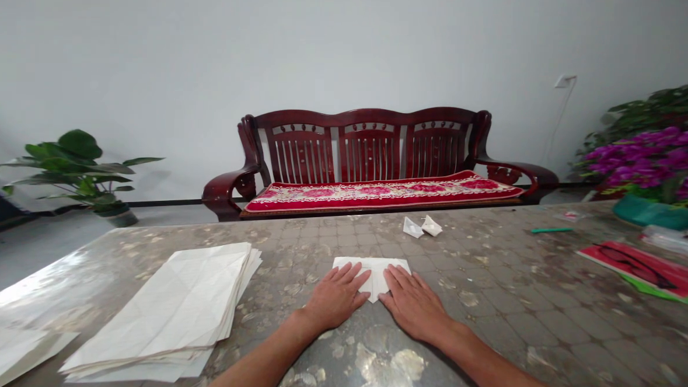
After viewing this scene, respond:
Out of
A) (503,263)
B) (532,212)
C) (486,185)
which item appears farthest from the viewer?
(486,185)

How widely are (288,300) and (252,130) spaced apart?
51.27 inches

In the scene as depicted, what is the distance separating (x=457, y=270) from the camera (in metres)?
0.423

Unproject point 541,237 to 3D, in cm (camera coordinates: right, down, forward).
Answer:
(58.6, 17.3, 52.9)

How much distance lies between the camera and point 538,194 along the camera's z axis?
977 millimetres

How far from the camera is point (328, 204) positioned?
1.003 metres

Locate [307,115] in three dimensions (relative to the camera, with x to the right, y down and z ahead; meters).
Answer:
(-0.243, -0.693, 1.249)

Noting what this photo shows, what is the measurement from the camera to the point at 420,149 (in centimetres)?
137.1

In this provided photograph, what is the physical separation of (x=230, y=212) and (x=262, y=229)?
0.443m

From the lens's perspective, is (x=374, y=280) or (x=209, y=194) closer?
(x=374, y=280)

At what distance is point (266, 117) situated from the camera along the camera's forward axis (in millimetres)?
1239

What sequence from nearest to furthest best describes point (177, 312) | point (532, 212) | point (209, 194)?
1. point (177, 312)
2. point (532, 212)
3. point (209, 194)

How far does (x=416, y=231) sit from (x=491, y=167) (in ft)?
3.842

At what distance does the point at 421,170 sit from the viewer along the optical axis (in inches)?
56.53

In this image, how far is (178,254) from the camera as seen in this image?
46.7cm

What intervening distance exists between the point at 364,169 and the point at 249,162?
2.692ft

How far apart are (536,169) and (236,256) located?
1516mm

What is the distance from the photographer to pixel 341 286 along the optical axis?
36.0 cm

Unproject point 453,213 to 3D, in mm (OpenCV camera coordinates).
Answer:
(408, 98, 674)

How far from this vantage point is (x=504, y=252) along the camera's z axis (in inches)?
18.69

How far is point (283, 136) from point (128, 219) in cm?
168.2

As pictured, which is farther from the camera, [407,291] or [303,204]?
[303,204]

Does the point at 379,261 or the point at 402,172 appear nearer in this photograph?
the point at 379,261
